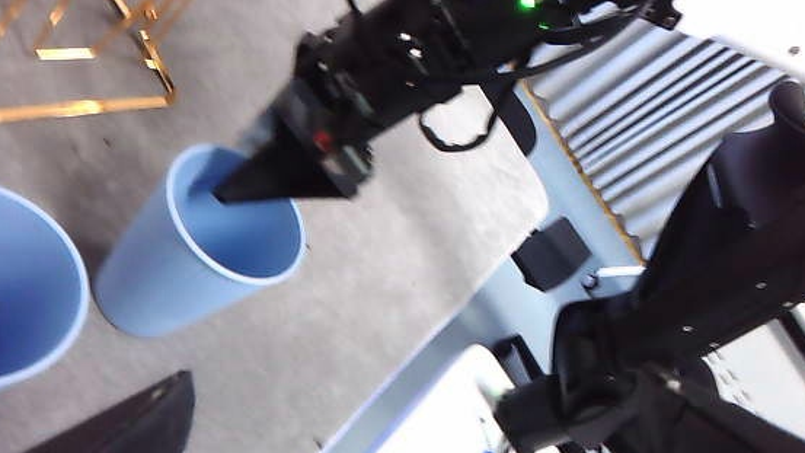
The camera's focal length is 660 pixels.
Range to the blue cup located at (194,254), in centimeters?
32.1 centimetres.

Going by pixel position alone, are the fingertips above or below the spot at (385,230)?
Below.

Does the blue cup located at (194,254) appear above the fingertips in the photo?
Yes.

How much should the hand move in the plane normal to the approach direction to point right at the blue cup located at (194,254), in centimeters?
10.8 centimetres to the left / 4.0 centimetres down.

